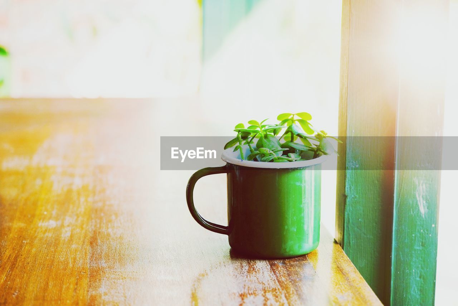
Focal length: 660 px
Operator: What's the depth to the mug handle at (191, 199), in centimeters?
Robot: 55.8 centimeters.
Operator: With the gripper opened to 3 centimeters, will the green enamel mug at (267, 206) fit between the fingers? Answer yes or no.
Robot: No.
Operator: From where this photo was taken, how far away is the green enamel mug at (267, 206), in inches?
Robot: 21.2 inches.
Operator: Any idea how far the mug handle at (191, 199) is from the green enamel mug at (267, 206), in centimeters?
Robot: 6.6 centimeters.
